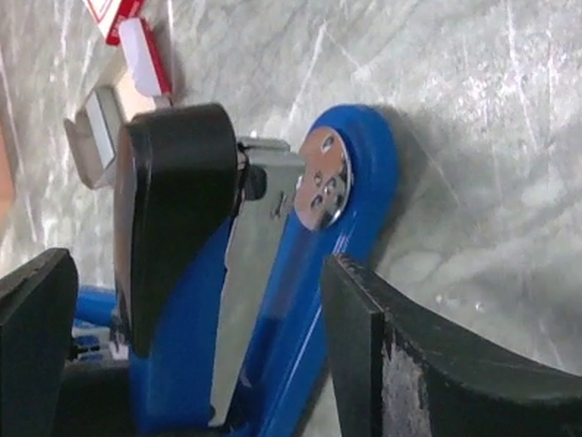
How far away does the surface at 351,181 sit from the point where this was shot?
16.9 centimetres
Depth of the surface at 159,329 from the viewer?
16.3 centimetres
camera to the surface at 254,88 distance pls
21.6 centimetres
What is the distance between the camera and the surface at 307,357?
18.6 centimetres
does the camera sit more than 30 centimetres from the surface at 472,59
no
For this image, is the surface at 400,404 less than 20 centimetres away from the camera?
yes
